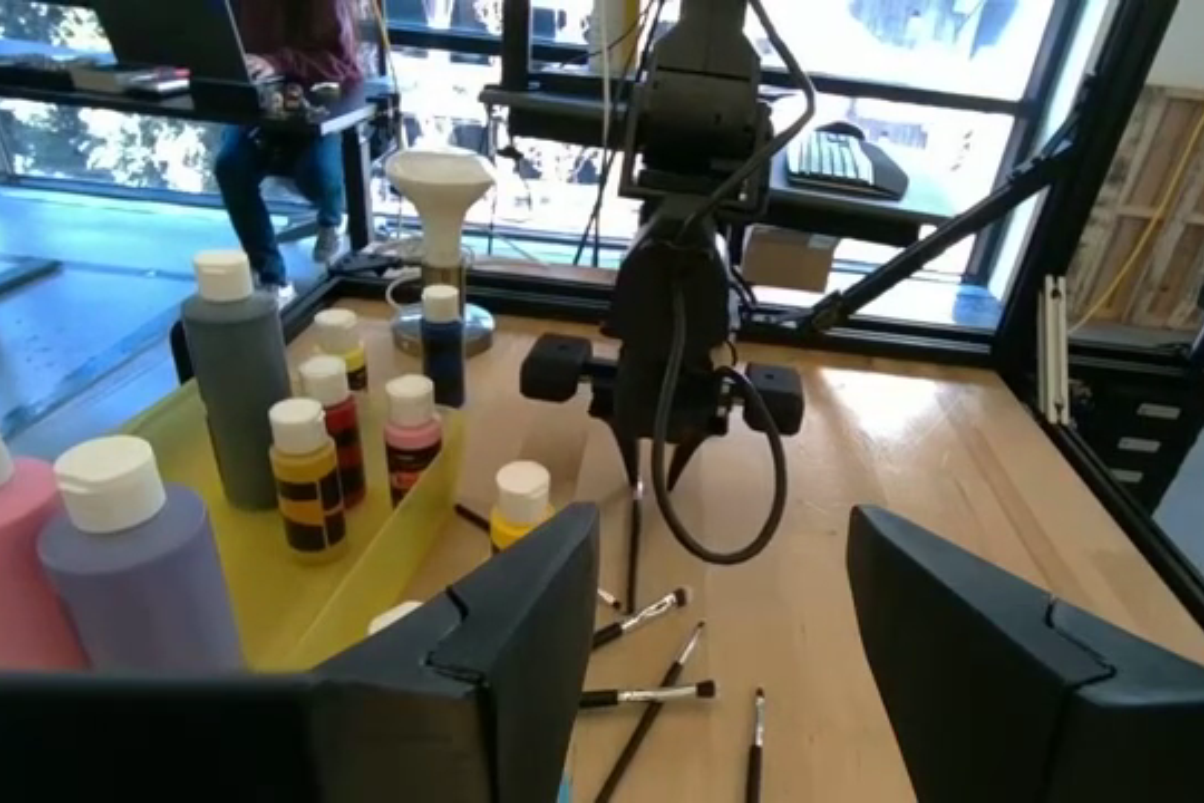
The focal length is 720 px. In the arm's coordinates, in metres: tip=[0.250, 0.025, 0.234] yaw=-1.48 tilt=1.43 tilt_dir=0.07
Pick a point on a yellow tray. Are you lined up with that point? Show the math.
Yellow tray: at (418, 547)
Where the gripper would land if it went straight down: below the picture
Gap right in the picture ≈ -0.127 m
Gap up in the picture ≈ 0.253 m
Picture right, in the arm's axes = (cos(yaw), sin(yaw)) = (cos(-1.48), sin(-1.48)) = (0.091, -0.996)
Picture up, in the arm's axes = (-sin(yaw), cos(yaw)) = (0.996, 0.091)
Move = gap right · picture right + gap up · picture up = -0.127 · (0.091, -0.996) + 0.253 · (0.996, 0.091) = (0.240, 0.150) m
New position = tip + move = (0.250, 0.025) + (0.240, 0.150) = (0.490, 0.175) m
Length of the move = √(0.240² + 0.150²) = 0.283 m
Lined up (within 0.02 m)? 0.283 ≥ 0.02, so no
